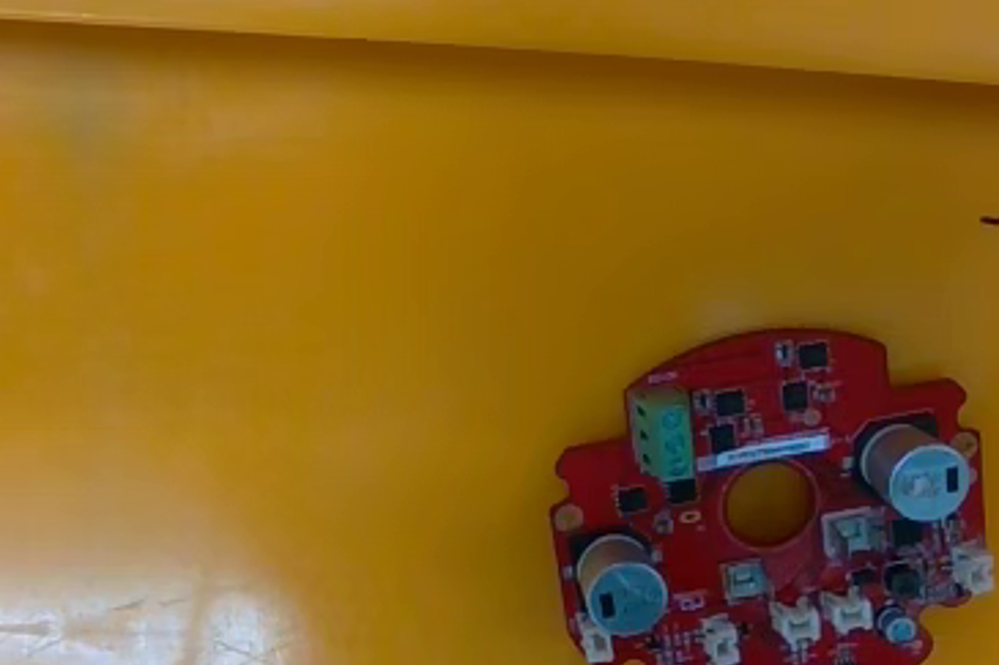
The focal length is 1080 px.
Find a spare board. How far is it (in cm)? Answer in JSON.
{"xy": [770, 526], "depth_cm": 23.2}
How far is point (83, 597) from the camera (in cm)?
23.9
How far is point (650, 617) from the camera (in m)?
0.214
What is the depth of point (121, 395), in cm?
22.0
